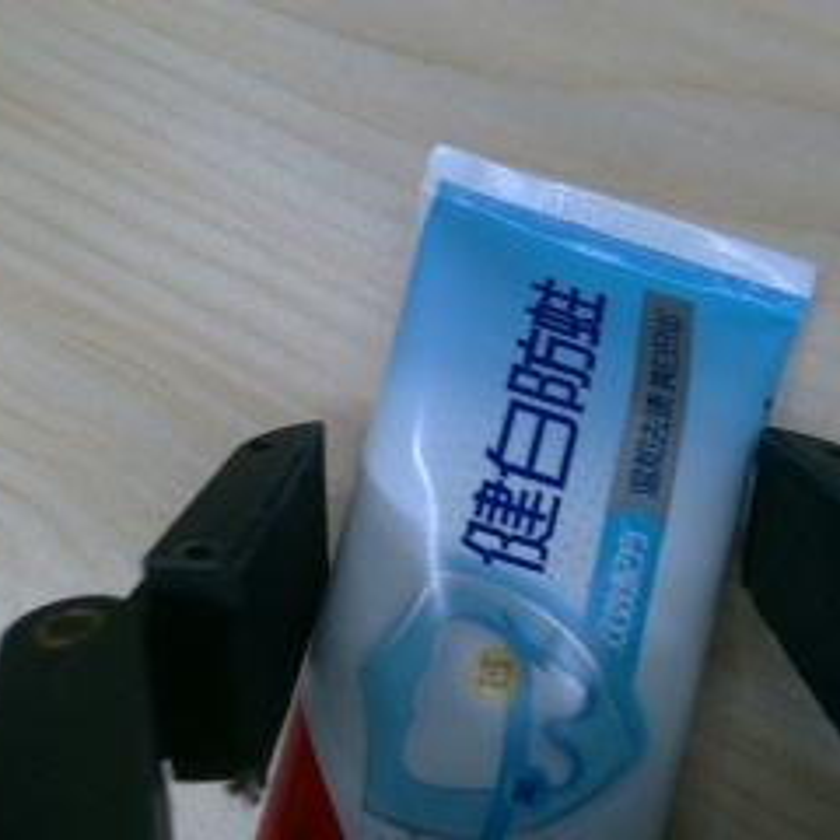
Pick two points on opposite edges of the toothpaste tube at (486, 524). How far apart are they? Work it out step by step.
Real size ≈ 4.2 cm
Endpoints: (357, 492), (717, 583)
Apparent size = √((717 − 357)² + (583 − 492)²) = 371 px
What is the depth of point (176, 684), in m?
0.065
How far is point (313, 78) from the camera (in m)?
0.131
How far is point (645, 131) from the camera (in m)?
0.125
